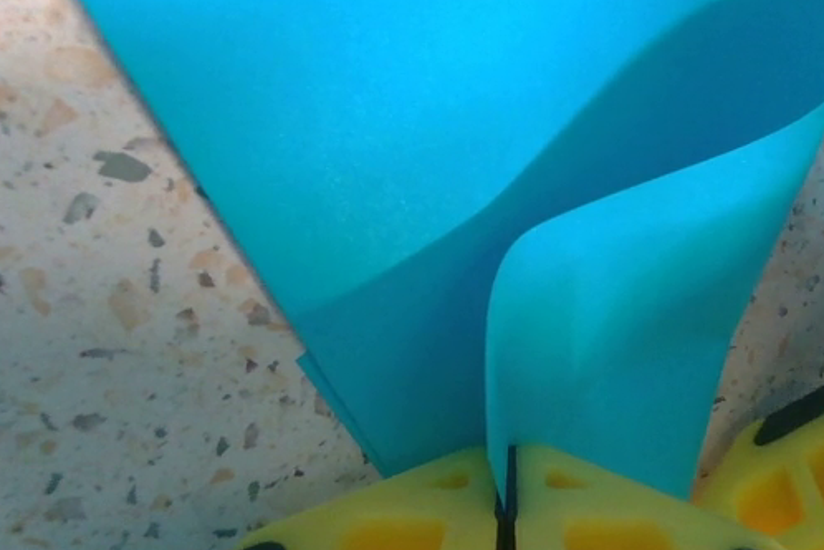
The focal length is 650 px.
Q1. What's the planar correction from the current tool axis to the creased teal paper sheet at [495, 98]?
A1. left 0.2 cm / up 5.1 cm

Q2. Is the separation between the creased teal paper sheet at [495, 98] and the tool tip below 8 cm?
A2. yep

